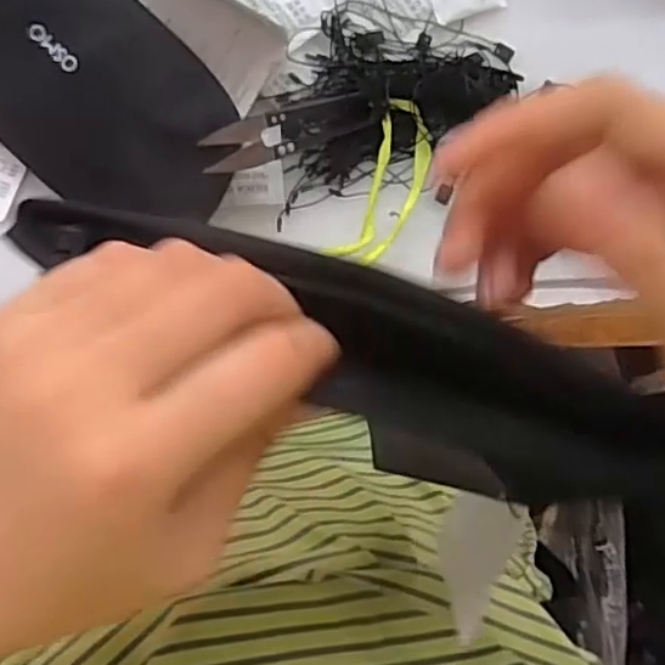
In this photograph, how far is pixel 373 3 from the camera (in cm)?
36.9

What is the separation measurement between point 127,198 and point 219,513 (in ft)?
0.578

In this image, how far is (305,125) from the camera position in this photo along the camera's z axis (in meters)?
0.366

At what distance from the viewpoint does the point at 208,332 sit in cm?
16.8

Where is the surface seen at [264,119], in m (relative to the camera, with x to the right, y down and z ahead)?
(-0.031, -0.097, 0.331)

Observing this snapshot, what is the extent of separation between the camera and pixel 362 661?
28.6 cm

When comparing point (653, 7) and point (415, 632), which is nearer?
point (415, 632)

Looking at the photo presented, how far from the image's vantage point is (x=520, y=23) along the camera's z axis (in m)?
0.393

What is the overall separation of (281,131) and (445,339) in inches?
8.03

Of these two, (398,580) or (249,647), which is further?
(398,580)

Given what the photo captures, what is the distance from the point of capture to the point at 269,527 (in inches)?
12.89

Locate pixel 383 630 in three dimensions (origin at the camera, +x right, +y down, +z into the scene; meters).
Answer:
(0.018, 0.108, 0.289)

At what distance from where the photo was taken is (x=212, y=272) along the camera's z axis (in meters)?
0.174

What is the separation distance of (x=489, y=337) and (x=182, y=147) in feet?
0.579

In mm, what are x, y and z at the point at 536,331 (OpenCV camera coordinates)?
(51, -1, 190)

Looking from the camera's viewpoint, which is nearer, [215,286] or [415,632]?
[215,286]

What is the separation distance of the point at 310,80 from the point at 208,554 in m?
0.250

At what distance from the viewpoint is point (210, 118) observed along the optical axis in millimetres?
321

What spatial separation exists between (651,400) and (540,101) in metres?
0.076

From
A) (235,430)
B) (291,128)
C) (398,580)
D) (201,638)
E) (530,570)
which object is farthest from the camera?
(530,570)

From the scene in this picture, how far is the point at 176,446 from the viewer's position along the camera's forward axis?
16.2 cm

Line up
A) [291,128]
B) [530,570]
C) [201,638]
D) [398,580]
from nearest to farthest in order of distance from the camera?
[201,638] → [398,580] → [291,128] → [530,570]
